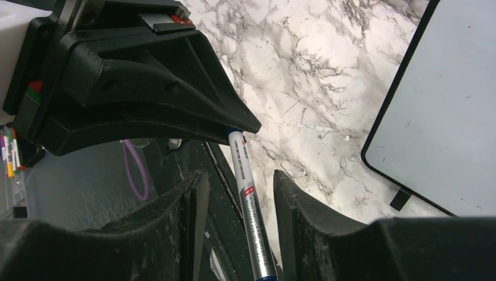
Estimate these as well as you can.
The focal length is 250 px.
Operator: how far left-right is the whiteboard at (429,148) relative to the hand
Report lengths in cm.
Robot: Right: 18.1 centimeters.
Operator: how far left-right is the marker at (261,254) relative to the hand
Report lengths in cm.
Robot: Right: 1.1 centimeters.
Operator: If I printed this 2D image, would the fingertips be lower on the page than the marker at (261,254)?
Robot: No.
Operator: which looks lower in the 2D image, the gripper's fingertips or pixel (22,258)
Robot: Pixel (22,258).
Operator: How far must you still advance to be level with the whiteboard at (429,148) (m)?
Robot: 0.071 meters.
